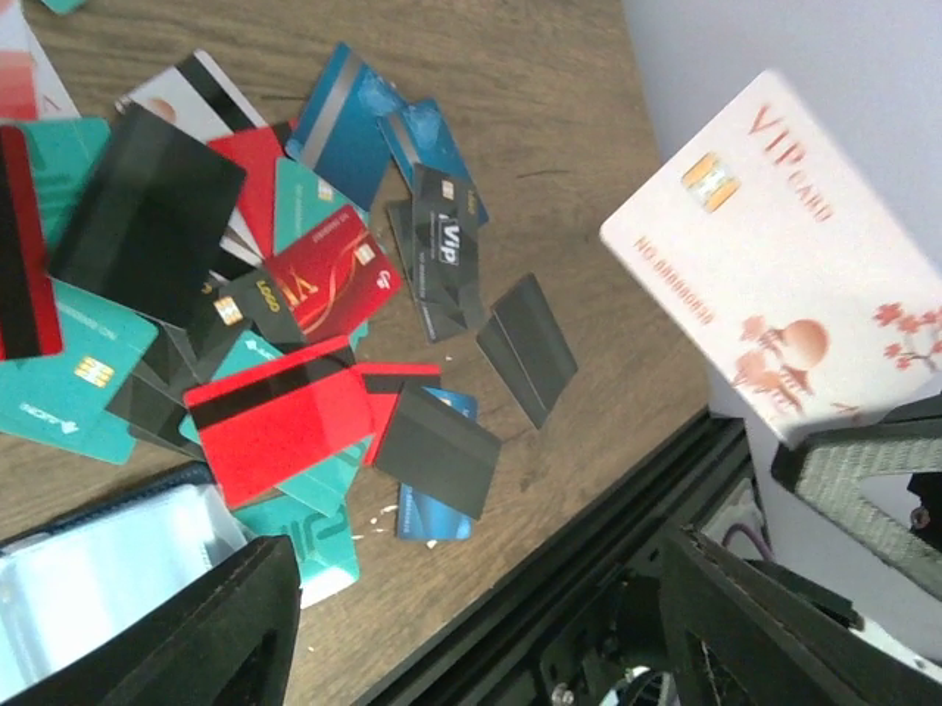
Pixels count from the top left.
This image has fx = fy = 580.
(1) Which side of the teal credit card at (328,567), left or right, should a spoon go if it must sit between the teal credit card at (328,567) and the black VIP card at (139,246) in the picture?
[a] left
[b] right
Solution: [a]
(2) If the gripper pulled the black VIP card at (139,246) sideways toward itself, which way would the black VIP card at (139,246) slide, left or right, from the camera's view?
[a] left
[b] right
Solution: [b]
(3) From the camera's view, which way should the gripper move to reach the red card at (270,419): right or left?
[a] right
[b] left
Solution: [b]
